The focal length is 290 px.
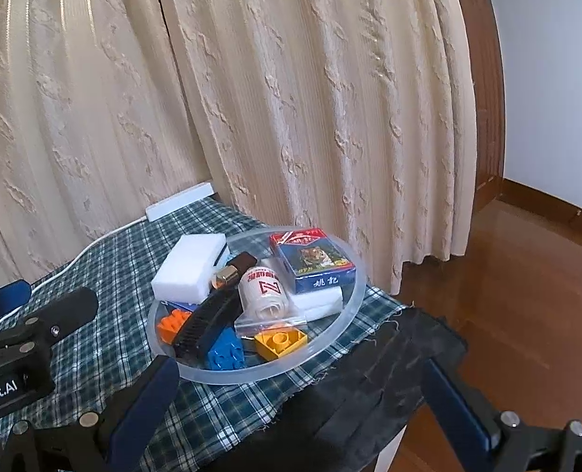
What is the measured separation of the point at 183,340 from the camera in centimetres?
20.8

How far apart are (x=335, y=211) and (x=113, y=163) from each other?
64.6 centimetres

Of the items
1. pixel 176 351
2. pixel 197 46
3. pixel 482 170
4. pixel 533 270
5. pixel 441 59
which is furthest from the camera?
pixel 482 170

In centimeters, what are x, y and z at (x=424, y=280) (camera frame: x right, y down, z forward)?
(66.3, 20.6, 131.4)

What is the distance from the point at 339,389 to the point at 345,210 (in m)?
0.720

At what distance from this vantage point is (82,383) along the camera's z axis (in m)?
0.233

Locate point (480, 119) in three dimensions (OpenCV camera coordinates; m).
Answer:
(1.212, -0.809, 1.468)

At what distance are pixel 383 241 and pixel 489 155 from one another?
1386mm

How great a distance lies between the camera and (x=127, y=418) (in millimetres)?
59

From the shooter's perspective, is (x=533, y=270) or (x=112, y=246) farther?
(x=533, y=270)

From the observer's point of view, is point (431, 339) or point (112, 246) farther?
point (112, 246)

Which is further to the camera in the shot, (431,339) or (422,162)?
(422,162)

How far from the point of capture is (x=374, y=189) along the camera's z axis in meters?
0.926

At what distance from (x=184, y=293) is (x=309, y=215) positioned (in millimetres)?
600

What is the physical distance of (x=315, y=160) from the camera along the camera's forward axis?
81.6 centimetres

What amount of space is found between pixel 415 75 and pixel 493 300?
1051 millimetres

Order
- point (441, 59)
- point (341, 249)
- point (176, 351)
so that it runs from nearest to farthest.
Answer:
1. point (176, 351)
2. point (341, 249)
3. point (441, 59)

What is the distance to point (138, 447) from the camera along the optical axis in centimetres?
5.9

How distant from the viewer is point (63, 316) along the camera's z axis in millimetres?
103

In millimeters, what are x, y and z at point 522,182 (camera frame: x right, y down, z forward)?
(1834, -506, 1731)

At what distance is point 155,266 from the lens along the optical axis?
16.68 inches

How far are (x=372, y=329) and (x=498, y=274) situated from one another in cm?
143.9

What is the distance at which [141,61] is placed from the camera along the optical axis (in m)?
0.504
